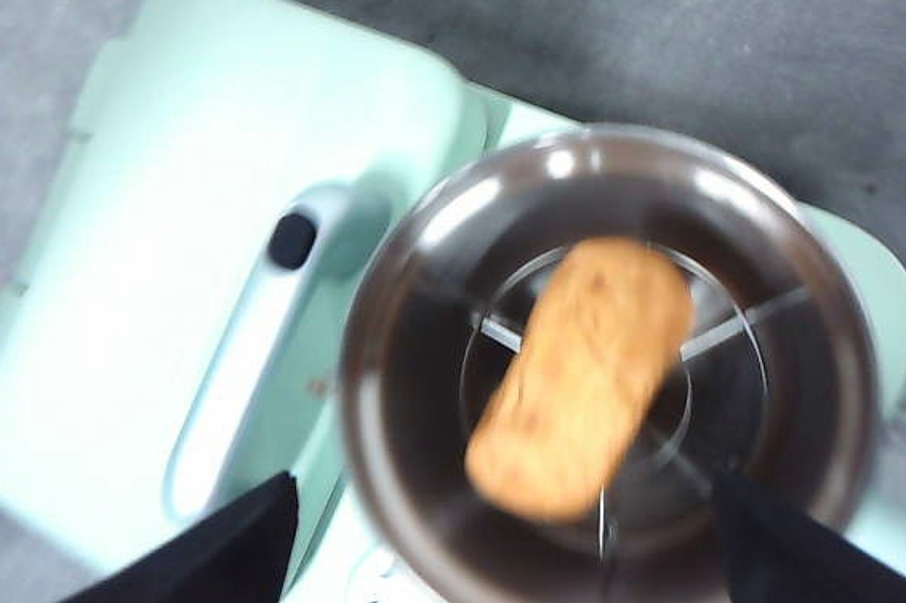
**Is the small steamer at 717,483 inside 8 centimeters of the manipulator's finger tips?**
yes

